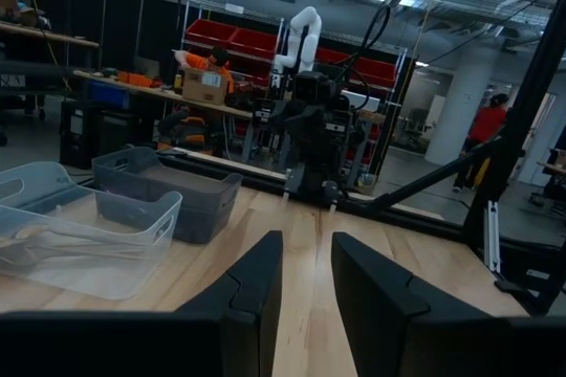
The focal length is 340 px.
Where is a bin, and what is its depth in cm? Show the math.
Location: (205, 199)
Endpoints: (93, 174), (229, 213)
Size in pixels = √((229 − 93)² + (213 − 174)²) = 141 px
Actual size ≈ 19.8 cm
Distance = focal length × actual size / size in pixels = 340 × 19.8 / 141 = 47.7 cm
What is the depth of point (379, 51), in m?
3.95
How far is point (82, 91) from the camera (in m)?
3.31
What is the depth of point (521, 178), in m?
5.00
